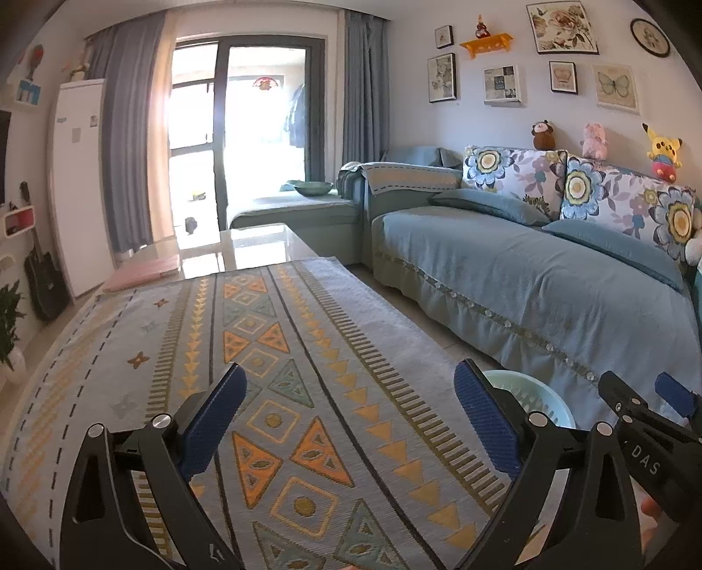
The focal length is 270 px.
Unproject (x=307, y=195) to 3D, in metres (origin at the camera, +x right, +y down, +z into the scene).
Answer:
(-0.290, -0.630, 1.698)

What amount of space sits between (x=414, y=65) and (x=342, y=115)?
0.892 meters

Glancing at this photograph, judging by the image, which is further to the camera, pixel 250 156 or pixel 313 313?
pixel 250 156

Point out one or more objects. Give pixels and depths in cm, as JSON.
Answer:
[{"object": "grey woven table cloth", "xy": [307, 351], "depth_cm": 35.1}]

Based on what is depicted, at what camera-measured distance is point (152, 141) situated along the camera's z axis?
5.059 ft

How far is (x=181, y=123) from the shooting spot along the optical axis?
180.8 centimetres

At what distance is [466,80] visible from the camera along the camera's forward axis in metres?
1.445

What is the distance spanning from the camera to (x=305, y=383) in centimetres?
29.5

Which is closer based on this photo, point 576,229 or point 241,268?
point 241,268

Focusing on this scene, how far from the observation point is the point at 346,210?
1.477m

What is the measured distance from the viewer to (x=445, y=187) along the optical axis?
4.792ft

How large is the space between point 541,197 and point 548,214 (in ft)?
0.303

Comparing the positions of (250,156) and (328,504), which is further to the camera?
(250,156)

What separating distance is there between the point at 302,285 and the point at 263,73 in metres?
2.680

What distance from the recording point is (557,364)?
60.0 cm

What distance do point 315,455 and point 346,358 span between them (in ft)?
0.486

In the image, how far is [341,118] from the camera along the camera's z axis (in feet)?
7.377

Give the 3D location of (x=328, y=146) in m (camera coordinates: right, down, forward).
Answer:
(-0.224, -1.419, 2.394)
